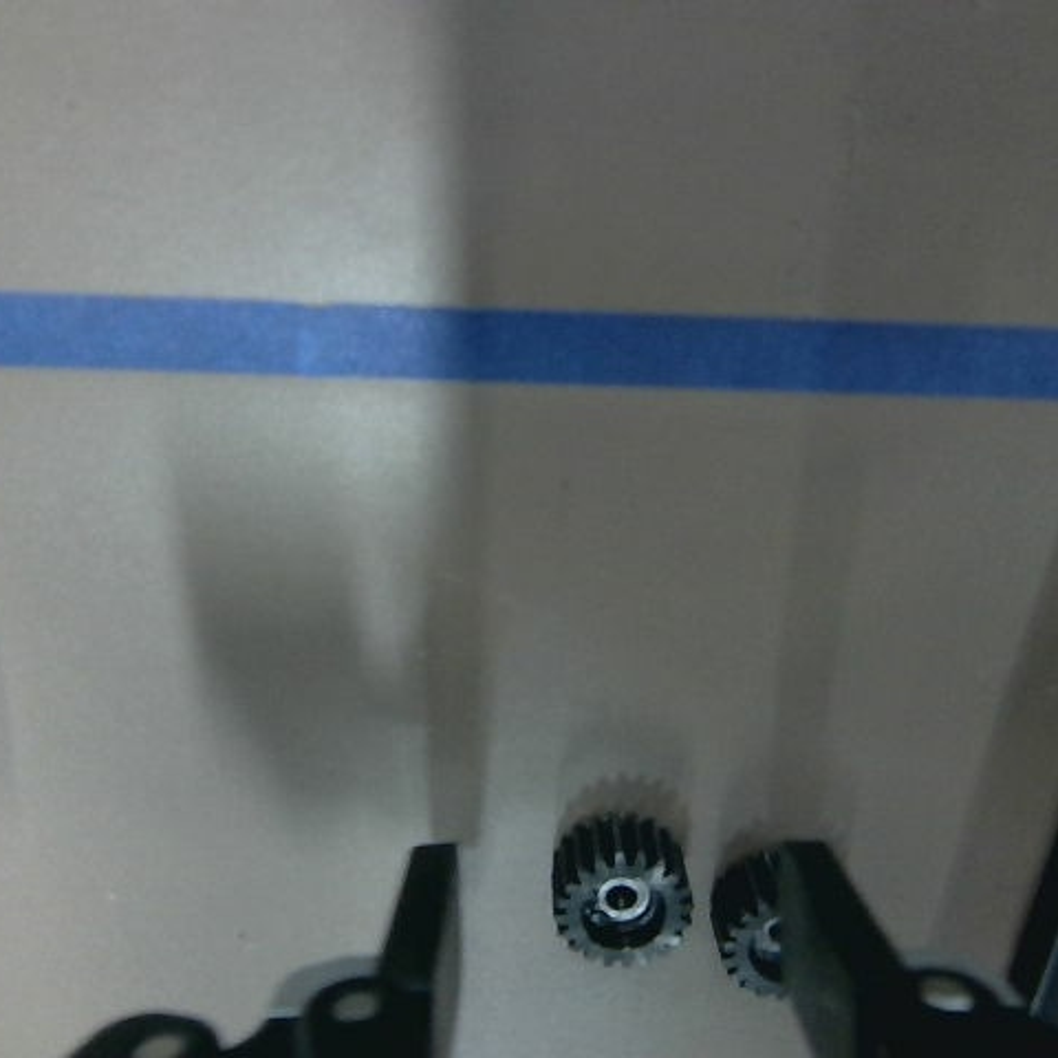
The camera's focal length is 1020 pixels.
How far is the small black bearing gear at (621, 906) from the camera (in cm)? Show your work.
Real span: about 2.4 cm
Opposite edges: (621, 814), (621, 964)
Span in pixels = 964 - 814 = 150 px
Distance from the camera = focal length * real span / span in pixels = 1020 * 2.4 / 150 = 16.3 cm
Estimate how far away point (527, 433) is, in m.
0.142
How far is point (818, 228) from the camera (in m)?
0.134
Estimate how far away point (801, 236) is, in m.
0.134
